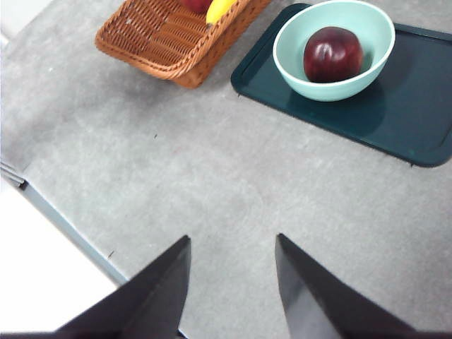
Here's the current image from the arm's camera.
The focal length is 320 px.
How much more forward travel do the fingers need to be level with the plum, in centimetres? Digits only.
23.9
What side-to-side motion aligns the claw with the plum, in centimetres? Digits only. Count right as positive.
10.1
